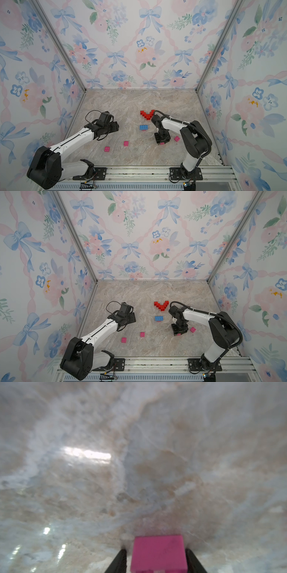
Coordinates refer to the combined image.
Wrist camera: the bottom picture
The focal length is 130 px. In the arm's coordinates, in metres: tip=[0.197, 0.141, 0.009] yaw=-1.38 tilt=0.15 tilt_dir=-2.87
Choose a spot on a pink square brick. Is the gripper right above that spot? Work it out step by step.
Pink square brick: at (158, 553)
Spot straight below the gripper: (158, 556)
Error right in the image ≈ 0.000 m
Error up in the image ≈ 0.020 m
Image right, in the arm's axes = (cos(yaw), sin(yaw)) = (cos(-1.38), sin(-1.38)) = (0.190, -0.982)
Image up, in the arm's axes = (-sin(yaw), cos(yaw)) = (0.982, 0.190)
Move = error right × image right + error up × image up = 0.000 × (0.190, -0.982) + 0.020 × (0.982, 0.190) = (0.020, 0.004) m
Goal = tip + move = (0.197, 0.141) + (0.020, 0.004) = (0.217, 0.145) m
Length of the move = √(0.020² + 0.004²) = 0.02040 m
Lined up (within 0.02 m)? 0.02040 ≥ 0.02, so no
